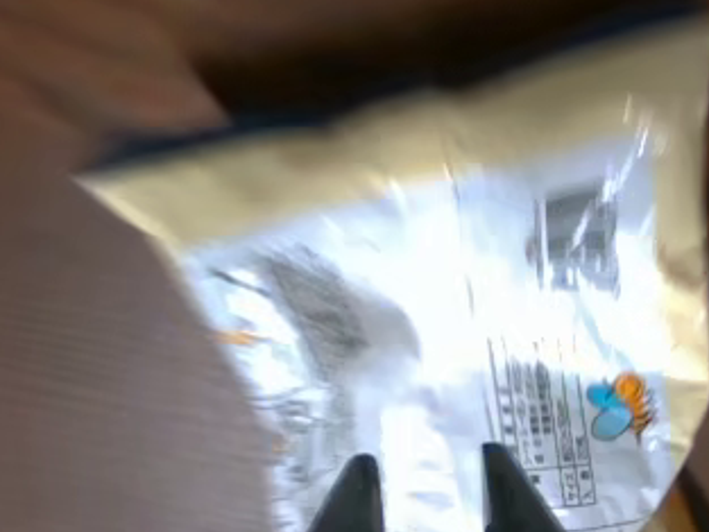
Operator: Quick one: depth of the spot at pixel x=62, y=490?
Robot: 24.4 centimeters.
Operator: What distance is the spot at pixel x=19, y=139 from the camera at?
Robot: 21.1 centimeters.
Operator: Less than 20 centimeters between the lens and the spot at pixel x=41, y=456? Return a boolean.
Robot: False
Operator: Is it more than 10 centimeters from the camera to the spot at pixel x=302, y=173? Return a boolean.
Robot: True
